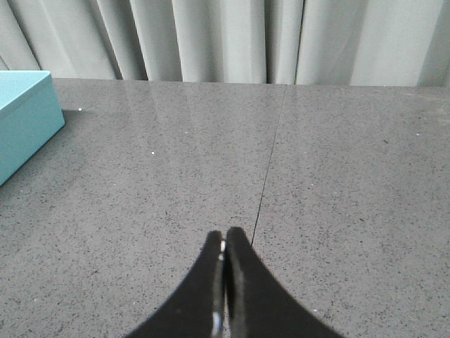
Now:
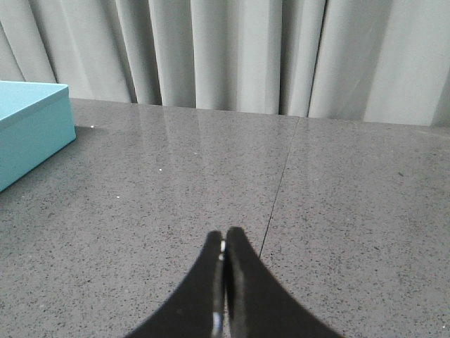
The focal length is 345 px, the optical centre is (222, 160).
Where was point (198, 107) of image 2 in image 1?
[185, 80]
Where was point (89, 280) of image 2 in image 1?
[96, 271]
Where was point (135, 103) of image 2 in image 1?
[120, 79]
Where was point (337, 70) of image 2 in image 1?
[322, 35]
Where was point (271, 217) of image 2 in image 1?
[263, 196]
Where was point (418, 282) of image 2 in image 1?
[400, 251]
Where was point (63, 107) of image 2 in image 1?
[48, 95]
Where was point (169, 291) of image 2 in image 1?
[171, 277]
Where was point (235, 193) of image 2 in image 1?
[227, 173]
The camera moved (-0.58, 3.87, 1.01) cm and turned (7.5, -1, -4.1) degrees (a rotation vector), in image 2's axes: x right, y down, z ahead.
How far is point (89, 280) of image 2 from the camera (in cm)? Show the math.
Match in image 1: (96, 271)
Lens distortion: small
Without the rotation = (96, 271) rotated by (-7.5, 1, 4.1) degrees = (87, 313)
Parallax in y = 313 - 280 = 33 px
Pixels from centre = 313 - 160 = 153 px
Depth = (focal length * move down - pixels from centre * move ahead) / parallax = (345 * 3.87 - 153 * 1.01) / 33 = (1335.15 - 154.53) / 33 = 1180.62 / 33 = 35.8 cm
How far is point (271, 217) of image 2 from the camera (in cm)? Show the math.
Match in image 1: (263, 196)
Lens distortion: small
Without the rotation = (263, 196) rotated by (-7.5, 1, 4.1) degrees = (266, 246)
Parallax in y = 246 - 217 = 29 px
Pixels from centre = 246 - 160 = 86 px
Depth = (focal length * move down - pixels from centre * move ahead) / parallax = (345 * 3.87 - 86 * 1.01) / 29 = (1335.15 - 86.86) / 29 = 1248.29 / 29 = 43.0 cm
